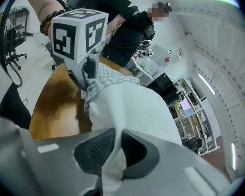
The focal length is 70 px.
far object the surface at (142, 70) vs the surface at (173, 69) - The surface at (173, 69)
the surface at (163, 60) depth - 156 cm
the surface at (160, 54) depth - 142 cm
